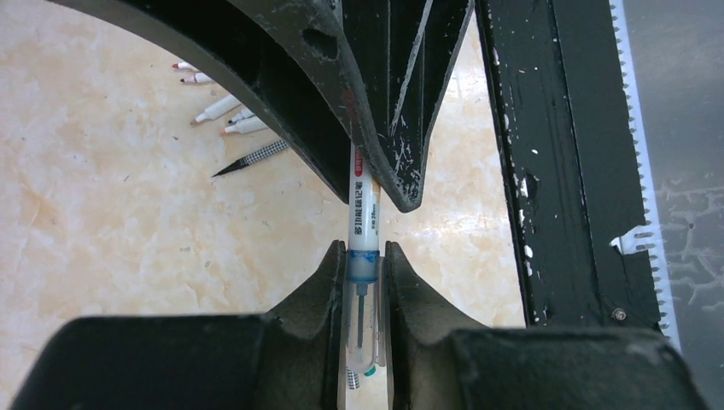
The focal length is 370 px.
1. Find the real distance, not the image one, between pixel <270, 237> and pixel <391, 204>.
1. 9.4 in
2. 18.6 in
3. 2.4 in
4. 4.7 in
4
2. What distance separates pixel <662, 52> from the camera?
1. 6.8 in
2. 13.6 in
2
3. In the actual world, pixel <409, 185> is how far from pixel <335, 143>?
1.3 in.
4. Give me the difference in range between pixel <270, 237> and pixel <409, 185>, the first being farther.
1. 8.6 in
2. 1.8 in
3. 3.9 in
1
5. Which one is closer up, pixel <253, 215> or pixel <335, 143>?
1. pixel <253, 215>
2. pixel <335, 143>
2
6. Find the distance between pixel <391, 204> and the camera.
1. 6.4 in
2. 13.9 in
2
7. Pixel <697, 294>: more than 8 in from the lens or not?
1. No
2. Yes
2
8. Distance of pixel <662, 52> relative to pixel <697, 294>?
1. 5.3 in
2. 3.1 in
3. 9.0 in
3
